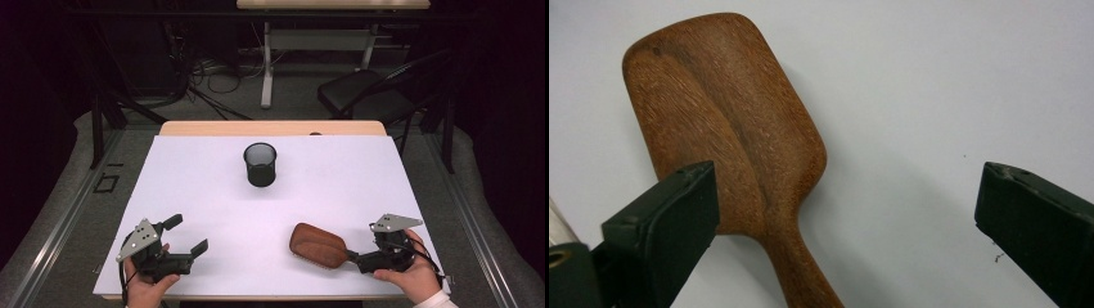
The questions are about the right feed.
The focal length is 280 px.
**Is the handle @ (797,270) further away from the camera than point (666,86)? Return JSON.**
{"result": false}

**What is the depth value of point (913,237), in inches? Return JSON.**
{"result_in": 6.1}

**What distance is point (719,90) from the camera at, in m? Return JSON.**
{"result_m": 0.145}

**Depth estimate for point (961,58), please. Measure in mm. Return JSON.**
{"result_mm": 215}

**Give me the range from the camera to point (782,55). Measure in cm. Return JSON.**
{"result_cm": 22.0}

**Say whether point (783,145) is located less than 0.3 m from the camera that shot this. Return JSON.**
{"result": true}

